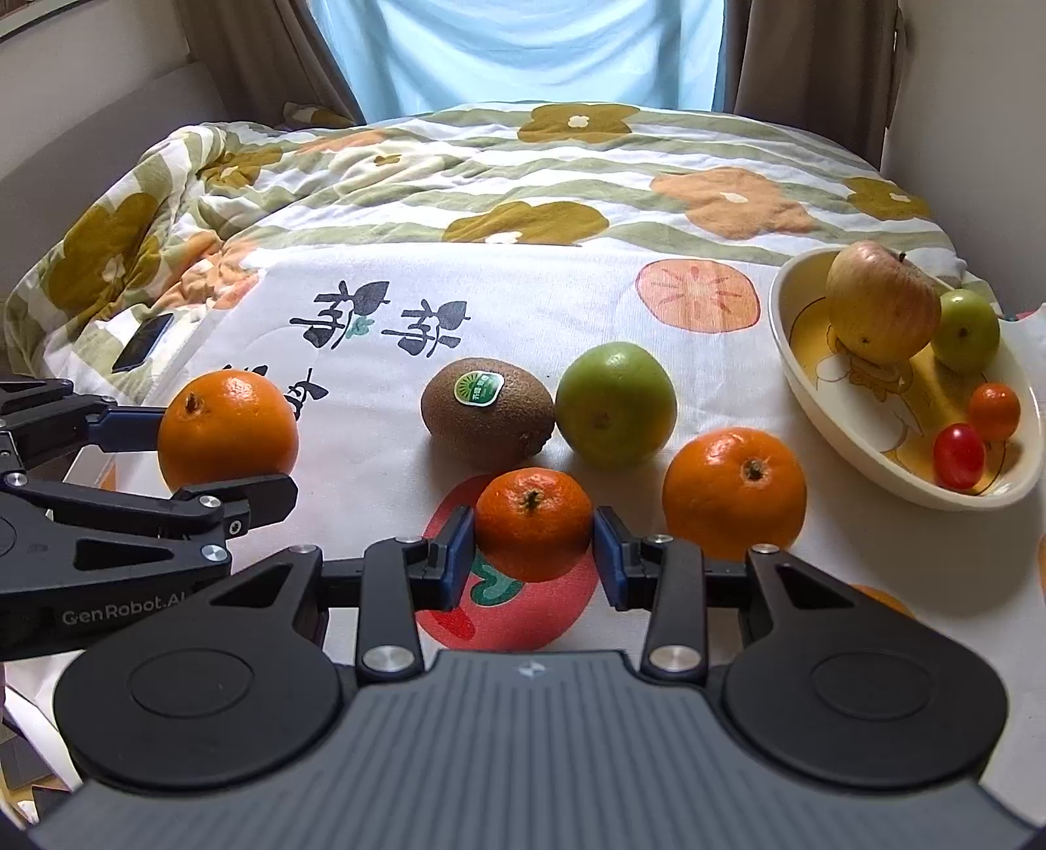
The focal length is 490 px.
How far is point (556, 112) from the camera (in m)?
1.048
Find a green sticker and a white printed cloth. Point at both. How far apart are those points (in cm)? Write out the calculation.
Green sticker: at (478, 388), depth ~ 20.5 cm
White printed cloth: at (556, 314), depth ~ 29.2 cm
Difference across the image ~ 6.1 cm
Depth difference = 29.2 - 20.5 = 8.7 cm
Straight-line distance = sqrt(difference across the image**2 + depth difference**2) = sqrt(6.1**2 + 8.7**2) = 10.6 cm
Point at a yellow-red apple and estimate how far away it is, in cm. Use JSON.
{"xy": [883, 301], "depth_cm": 19.9}
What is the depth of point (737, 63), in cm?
106.6
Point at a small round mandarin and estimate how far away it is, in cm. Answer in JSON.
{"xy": [533, 514], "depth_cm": 13.0}
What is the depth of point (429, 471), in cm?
22.5
